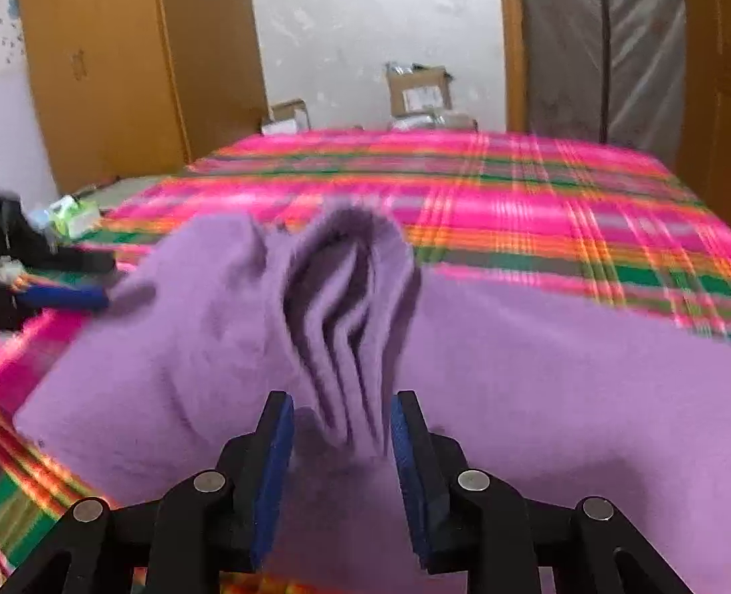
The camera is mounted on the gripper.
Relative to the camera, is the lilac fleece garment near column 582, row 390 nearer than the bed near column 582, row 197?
yes
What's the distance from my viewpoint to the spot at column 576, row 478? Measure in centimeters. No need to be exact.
About 13 centimeters from the camera.
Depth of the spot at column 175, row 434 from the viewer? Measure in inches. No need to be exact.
I'd say 6 inches.
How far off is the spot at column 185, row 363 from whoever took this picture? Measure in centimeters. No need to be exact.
It's 19 centimeters away.
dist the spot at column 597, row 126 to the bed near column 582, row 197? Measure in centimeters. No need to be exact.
It comes to 150 centimeters.
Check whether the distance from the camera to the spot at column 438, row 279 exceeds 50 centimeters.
no
